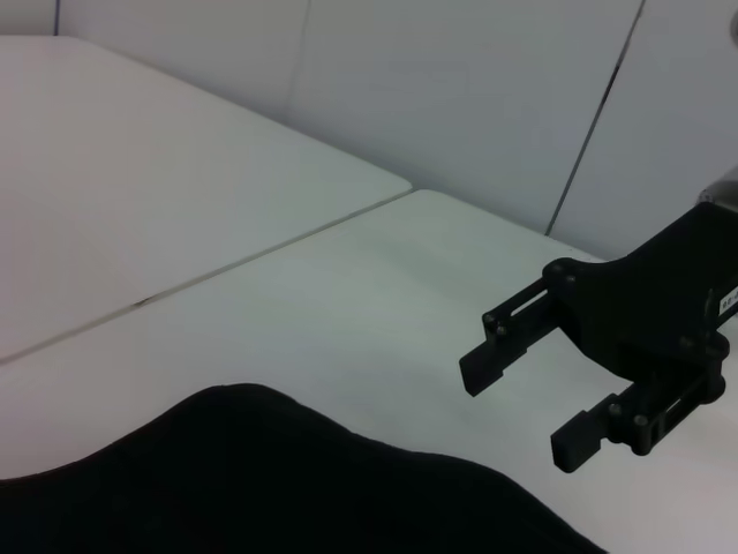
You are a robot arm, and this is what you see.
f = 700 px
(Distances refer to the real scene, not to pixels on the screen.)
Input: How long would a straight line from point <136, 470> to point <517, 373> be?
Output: Close to 29.3 cm.
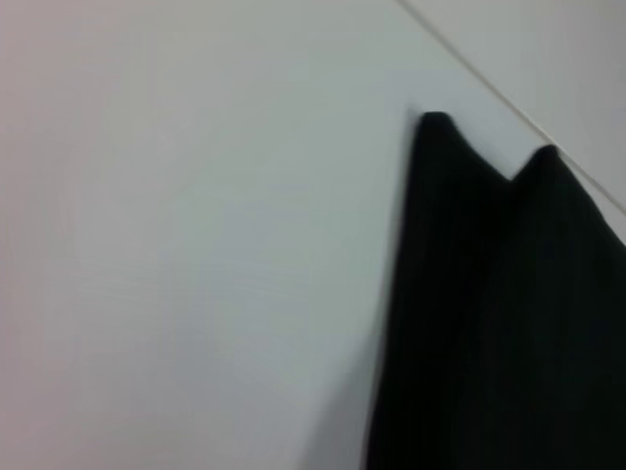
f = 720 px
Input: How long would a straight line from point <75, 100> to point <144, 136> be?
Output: Close to 2.1 cm.
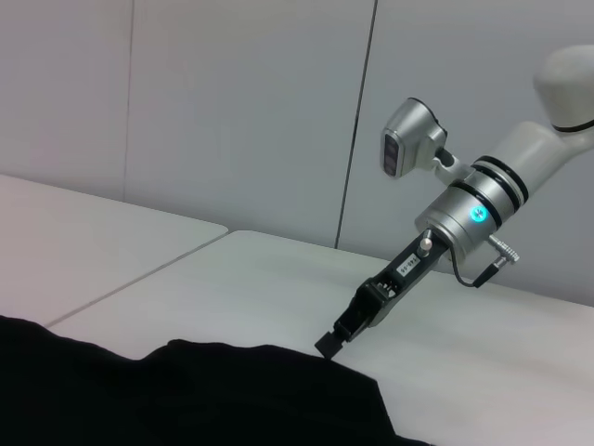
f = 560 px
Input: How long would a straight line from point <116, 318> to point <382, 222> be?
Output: Close to 45.5 cm.
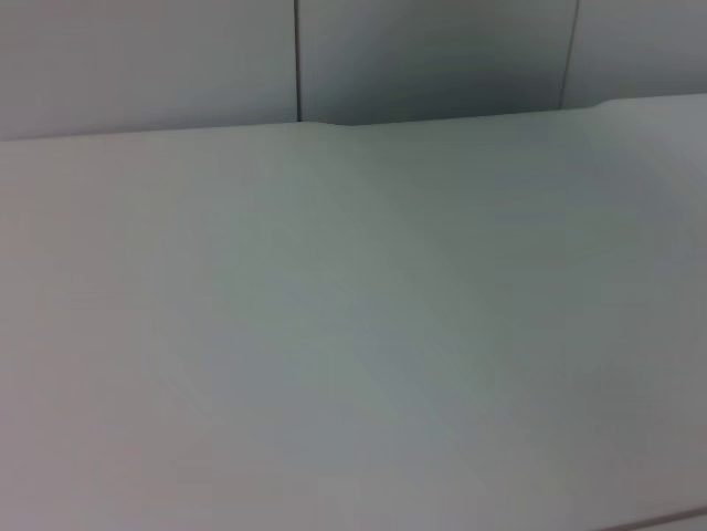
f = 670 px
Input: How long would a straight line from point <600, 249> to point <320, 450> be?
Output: Close to 31.1 cm.
